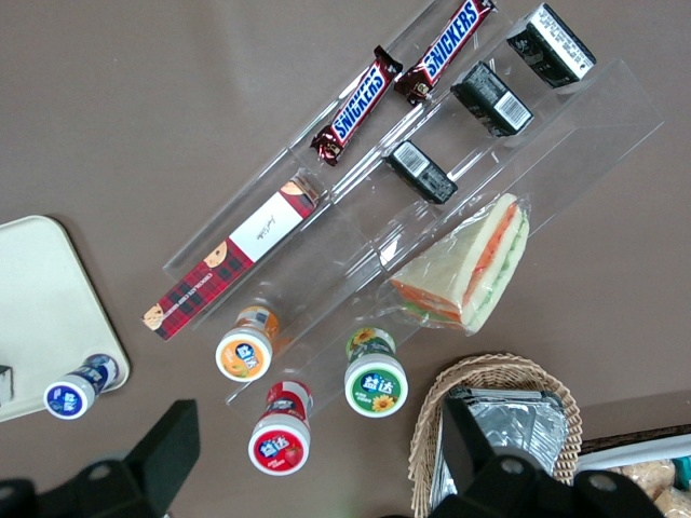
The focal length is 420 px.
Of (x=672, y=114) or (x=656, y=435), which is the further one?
(x=656, y=435)

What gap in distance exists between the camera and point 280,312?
582 mm

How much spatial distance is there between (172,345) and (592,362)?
615 millimetres

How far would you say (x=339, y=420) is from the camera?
63.0 cm

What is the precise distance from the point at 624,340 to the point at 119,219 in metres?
0.731

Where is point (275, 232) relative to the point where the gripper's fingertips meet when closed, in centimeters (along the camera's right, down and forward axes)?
(-7.0, -8.2, 29.3)

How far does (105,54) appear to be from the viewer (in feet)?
1.654

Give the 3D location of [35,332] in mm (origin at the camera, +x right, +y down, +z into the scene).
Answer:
(-453, 106, 592)

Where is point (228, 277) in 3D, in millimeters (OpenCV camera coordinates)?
(-135, 20, 462)

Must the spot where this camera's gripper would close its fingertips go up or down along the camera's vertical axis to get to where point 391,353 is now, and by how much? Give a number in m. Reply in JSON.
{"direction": "down", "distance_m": 0.034}

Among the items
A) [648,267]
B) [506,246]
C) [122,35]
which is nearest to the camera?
[506,246]

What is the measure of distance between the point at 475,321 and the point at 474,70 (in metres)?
0.229

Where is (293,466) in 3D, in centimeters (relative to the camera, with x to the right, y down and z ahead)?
(-5.2, 19.1, 38.1)

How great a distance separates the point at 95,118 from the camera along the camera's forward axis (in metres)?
0.522

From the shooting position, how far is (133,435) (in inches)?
25.04

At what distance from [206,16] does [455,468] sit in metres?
0.552

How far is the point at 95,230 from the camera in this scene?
0.558 m

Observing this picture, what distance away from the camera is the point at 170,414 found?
0.412ft

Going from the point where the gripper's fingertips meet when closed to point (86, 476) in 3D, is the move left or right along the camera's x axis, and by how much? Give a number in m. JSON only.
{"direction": "left", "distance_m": 0.050}

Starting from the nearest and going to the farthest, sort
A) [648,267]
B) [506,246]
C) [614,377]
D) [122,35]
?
[506,246] < [122,35] < [648,267] < [614,377]

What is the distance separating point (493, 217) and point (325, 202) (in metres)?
0.241

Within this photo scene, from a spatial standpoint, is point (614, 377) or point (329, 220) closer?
point (329, 220)

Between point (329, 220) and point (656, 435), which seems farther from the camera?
point (656, 435)

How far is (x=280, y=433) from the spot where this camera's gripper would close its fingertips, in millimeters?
247

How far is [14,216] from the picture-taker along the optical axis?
55.3 centimetres

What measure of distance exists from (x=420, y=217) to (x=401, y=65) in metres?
0.187

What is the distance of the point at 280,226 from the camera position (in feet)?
1.463
